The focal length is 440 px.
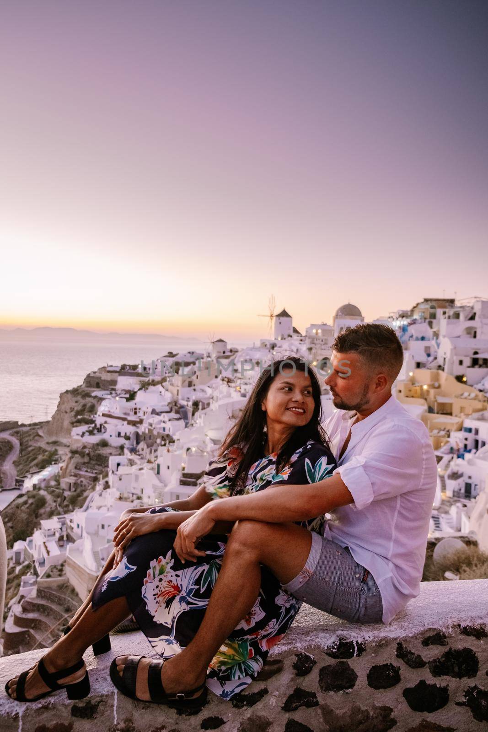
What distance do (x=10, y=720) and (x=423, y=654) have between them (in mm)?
1143

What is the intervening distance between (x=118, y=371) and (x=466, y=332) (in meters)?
28.7

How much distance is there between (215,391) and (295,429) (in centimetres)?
2244

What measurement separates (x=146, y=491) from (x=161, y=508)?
1167cm

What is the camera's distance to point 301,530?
127cm

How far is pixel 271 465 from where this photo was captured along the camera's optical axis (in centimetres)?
149

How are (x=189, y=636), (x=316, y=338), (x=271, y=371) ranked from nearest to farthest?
(x=189, y=636) → (x=271, y=371) → (x=316, y=338)

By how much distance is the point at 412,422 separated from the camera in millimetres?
1364

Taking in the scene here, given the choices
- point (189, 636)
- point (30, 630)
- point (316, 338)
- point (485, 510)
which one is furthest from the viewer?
point (316, 338)

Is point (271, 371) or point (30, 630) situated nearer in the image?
point (271, 371)

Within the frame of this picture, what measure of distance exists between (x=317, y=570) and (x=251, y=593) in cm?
20

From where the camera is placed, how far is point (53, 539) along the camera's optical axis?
12203mm

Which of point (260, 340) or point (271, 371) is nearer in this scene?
point (271, 371)

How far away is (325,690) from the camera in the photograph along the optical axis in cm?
128

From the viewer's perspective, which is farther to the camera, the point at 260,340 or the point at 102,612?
the point at 260,340

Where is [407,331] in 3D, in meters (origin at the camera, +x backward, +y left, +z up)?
(-24.56, -9.07, 1.91)

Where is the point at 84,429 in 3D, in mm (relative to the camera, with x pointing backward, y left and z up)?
(-24531, 8832, -3530)

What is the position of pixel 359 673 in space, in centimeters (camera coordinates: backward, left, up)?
(-129, -34, -89)

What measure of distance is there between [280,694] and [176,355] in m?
40.6

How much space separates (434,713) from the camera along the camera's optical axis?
130cm

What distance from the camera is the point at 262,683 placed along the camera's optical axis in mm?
1248

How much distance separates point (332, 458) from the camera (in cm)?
141

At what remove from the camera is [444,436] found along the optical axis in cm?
1391
